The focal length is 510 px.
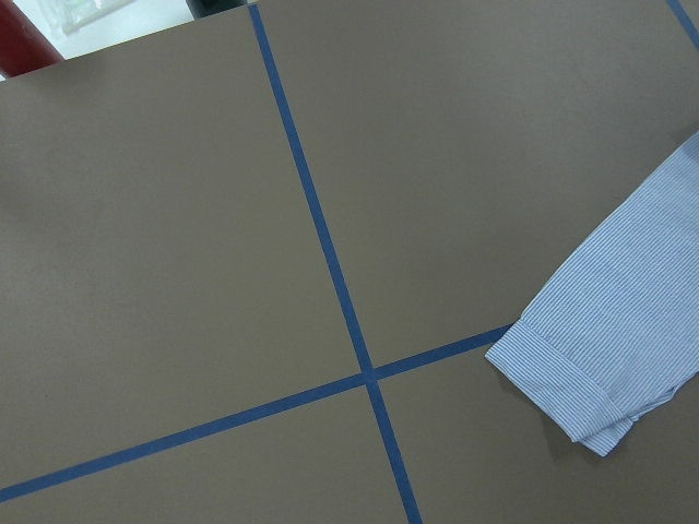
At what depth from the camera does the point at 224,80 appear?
507mm

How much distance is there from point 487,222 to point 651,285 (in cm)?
14.6

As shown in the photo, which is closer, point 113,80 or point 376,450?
point 376,450

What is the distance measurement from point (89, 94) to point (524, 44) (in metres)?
0.438

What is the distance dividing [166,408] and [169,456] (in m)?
0.039

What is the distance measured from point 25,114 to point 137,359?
0.933ft

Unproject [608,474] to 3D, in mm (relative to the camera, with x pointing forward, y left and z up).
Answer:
(394, -202, -163)

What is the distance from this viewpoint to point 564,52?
1.618 ft

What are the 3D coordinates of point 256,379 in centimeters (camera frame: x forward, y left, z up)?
(42.9, 7.9, -9.7)

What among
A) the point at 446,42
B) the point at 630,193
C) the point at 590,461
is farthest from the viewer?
the point at 446,42

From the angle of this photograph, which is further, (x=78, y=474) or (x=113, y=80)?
(x=113, y=80)

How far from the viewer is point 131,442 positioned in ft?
1.381

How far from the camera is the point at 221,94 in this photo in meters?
0.503

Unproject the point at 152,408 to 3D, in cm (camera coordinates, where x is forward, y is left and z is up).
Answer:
(42.7, 16.6, -12.1)

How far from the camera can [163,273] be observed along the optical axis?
1.503 feet

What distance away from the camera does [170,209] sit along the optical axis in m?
0.474

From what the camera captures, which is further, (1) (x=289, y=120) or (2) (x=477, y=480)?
(1) (x=289, y=120)

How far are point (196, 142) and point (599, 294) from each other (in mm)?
392

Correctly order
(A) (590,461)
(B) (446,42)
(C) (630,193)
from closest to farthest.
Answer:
1. (A) (590,461)
2. (C) (630,193)
3. (B) (446,42)

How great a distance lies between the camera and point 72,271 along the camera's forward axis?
1.520 ft

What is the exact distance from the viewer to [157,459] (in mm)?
416

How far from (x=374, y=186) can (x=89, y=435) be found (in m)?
0.326

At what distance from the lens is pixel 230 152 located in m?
0.486
